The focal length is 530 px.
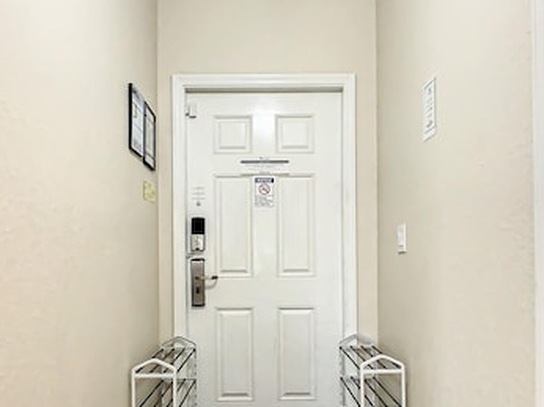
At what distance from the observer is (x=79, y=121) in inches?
65.3

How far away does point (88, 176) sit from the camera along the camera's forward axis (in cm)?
173

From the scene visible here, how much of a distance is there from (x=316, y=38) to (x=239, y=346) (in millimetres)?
1769

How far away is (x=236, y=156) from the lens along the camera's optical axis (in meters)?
3.00

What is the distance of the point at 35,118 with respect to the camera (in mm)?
1343

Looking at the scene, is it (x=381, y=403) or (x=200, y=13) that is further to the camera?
(x=200, y=13)

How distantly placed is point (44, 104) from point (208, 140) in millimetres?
1621

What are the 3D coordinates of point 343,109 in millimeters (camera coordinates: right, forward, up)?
(396, 3018, 517)

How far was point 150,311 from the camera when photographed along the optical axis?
2574 millimetres

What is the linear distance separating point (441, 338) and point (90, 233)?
4.14 feet

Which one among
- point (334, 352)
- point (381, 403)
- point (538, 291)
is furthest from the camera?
point (334, 352)

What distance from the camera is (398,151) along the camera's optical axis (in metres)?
2.50

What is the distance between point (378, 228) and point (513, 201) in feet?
5.21

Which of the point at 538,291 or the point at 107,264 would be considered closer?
the point at 538,291

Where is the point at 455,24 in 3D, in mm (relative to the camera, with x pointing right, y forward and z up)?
(582, 1761, 564)

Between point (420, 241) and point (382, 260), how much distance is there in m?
0.69

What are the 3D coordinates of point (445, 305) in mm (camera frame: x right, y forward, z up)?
(592, 1784, -352)

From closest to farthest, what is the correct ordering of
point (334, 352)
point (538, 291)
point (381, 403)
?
point (538, 291)
point (381, 403)
point (334, 352)

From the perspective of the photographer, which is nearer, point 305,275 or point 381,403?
point 381,403

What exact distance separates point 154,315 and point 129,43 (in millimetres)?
1314

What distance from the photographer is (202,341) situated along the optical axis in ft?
9.43

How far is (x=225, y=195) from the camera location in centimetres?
298

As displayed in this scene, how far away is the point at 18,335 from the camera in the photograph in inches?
46.3
